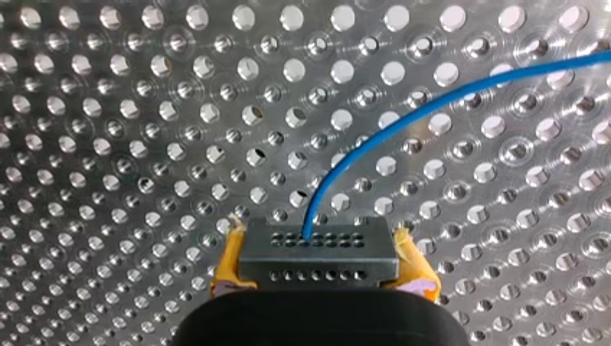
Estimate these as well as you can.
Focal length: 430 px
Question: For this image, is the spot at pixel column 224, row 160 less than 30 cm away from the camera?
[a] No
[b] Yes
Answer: [b] Yes

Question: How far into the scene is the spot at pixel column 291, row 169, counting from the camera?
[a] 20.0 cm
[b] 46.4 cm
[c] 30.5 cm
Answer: [a] 20.0 cm

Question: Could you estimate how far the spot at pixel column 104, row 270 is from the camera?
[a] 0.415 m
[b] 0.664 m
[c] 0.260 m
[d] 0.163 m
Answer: [c] 0.260 m

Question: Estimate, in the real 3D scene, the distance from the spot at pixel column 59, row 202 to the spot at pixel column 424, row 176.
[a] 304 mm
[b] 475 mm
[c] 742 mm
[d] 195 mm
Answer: [d] 195 mm

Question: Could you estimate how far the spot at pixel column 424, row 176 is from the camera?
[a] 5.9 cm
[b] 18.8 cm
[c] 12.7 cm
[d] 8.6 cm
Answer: [b] 18.8 cm

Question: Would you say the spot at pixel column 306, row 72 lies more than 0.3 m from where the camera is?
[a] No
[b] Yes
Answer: [a] No

